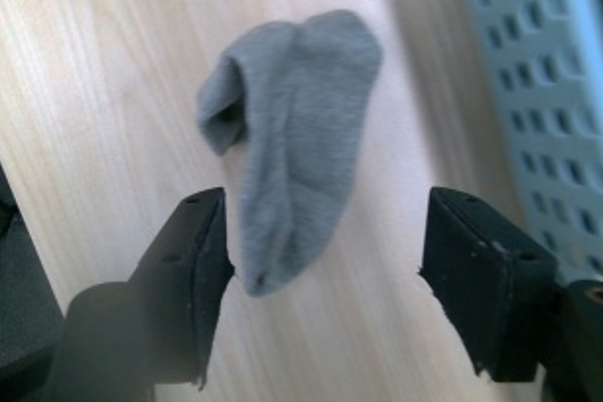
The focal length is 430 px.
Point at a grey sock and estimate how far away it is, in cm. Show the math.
Location: (290, 152)
Opposite edges: (200, 130), (356, 166)
Apparent span = sqrt((356 - 200)^2 + (166 - 130)^2) = 160 px
True span: about 6.5 cm
Distance = focal length * true span / apparent span = 430 * 6.5 / 160 = 17.5 cm
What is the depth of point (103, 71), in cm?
18.4
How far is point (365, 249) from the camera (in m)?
0.185
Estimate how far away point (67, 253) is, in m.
0.198
